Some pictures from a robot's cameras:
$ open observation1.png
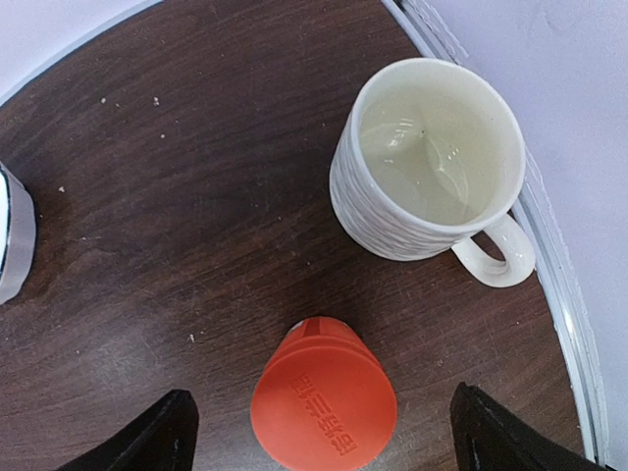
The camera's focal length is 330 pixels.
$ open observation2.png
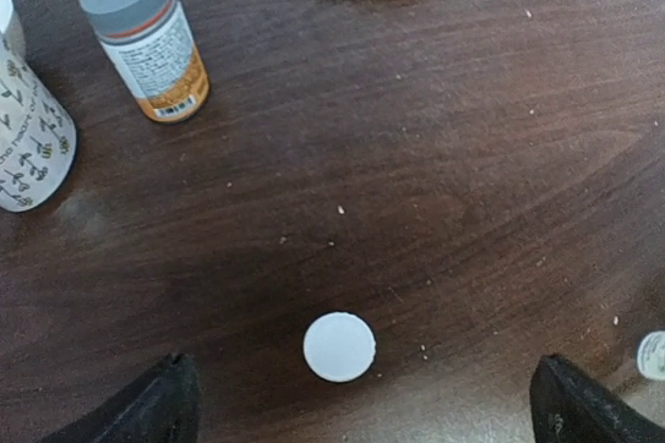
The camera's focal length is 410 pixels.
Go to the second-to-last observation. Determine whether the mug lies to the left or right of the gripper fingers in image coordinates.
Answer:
right
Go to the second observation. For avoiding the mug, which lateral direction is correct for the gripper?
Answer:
right
